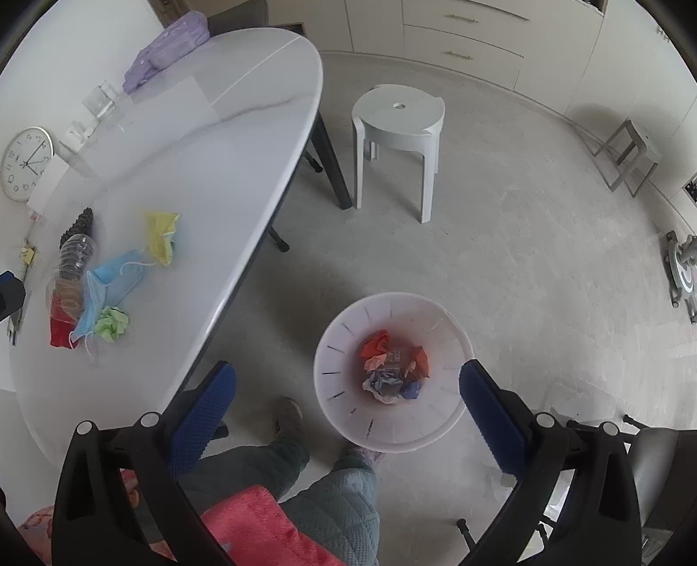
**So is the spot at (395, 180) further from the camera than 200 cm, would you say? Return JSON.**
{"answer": false}

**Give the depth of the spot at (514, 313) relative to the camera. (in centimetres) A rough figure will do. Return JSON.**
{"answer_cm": 88}

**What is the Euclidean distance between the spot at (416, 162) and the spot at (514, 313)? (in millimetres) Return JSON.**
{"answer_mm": 776}

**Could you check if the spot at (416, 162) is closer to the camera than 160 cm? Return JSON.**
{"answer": true}

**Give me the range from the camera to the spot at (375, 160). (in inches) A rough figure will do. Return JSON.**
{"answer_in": 46}

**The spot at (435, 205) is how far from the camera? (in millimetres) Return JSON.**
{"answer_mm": 1048}

